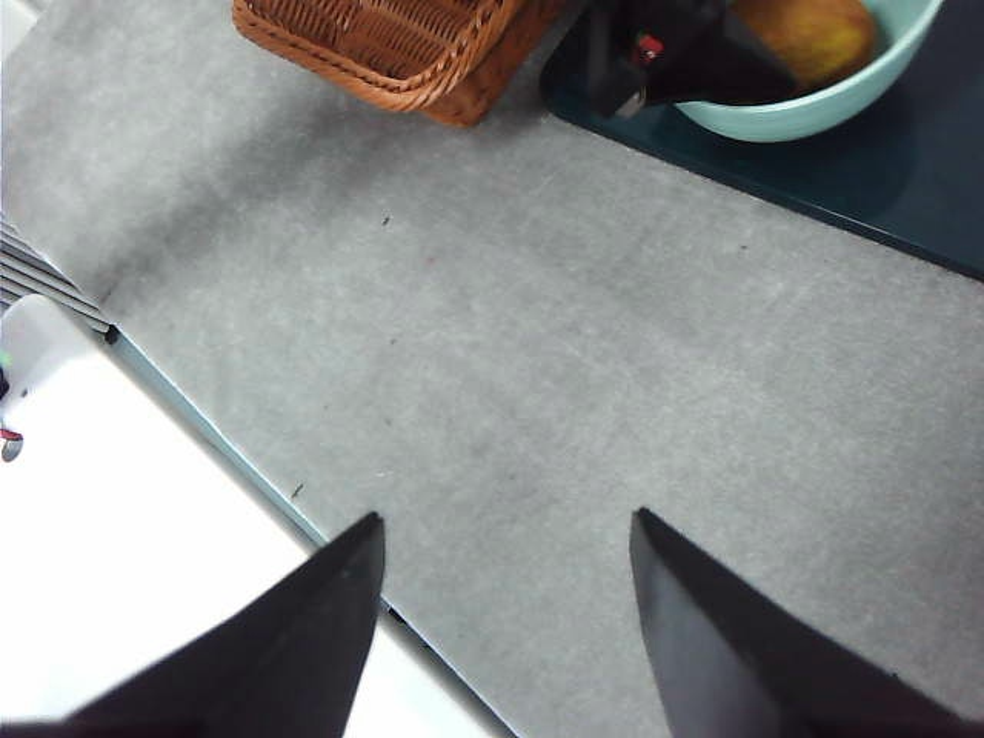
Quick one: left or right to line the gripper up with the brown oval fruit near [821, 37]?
right
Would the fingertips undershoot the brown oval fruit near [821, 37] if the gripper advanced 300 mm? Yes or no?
no
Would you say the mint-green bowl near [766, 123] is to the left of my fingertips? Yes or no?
no
